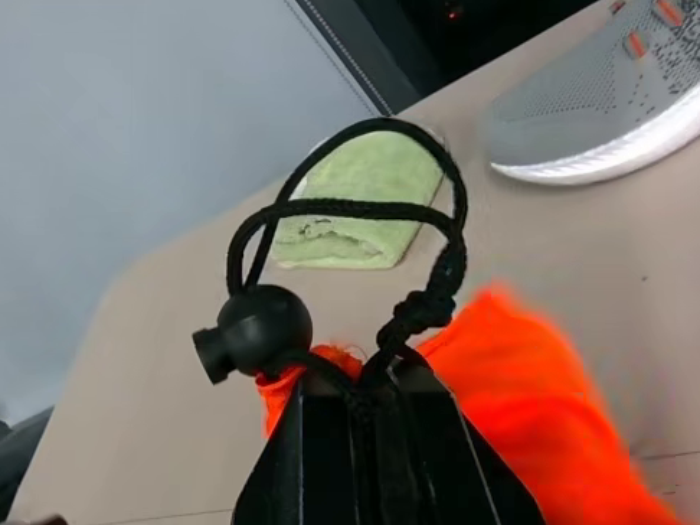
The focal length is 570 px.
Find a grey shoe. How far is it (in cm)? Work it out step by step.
Location: (624, 94)
Endpoints: (596, 30), (686, 145)
Span in the image = √((686 - 596)² + (145 - 30)²) = 146 px
Physical span ≈ 8.8 cm
Depth = focal length · physical span / span in the image = 570 · 8.8 / 146 = 34.4 cm
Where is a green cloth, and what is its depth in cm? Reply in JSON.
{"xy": [370, 168], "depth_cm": 46.5}
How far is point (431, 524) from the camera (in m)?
0.06
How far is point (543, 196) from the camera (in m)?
0.38
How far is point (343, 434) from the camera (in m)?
0.07
